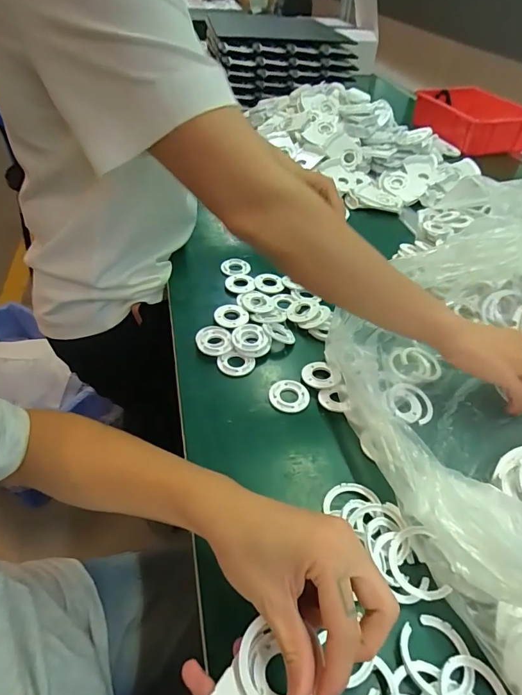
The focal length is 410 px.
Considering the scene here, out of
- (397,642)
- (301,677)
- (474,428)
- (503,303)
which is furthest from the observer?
(503,303)

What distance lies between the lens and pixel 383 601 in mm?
240

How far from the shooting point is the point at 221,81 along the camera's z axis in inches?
13.23

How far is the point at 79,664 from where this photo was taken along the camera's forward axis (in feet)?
1.268

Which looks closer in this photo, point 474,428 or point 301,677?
point 301,677

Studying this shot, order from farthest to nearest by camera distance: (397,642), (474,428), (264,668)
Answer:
(474,428) > (397,642) > (264,668)

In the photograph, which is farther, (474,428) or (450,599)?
(474,428)

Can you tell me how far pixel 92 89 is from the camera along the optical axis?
1.151ft

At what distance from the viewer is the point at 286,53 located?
105.9 cm

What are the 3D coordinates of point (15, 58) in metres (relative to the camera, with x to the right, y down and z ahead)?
(-0.230, -0.270, 0.380)

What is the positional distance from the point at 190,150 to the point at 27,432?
0.272 m

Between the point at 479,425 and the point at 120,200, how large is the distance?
0.489m

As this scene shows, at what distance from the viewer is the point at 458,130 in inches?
45.91

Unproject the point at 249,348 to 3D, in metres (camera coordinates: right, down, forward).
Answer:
(-0.015, 0.001, 0.493)

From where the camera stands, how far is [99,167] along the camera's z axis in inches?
15.60

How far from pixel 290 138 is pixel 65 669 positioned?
955mm

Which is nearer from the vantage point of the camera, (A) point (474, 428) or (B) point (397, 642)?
(B) point (397, 642)

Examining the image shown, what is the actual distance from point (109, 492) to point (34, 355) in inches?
42.48

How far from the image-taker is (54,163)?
1.544 ft

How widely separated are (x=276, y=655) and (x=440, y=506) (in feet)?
0.528

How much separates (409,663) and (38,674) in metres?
0.319

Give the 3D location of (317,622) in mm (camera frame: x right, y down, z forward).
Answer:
(35, 171, 255)

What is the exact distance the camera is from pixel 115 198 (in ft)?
1.617
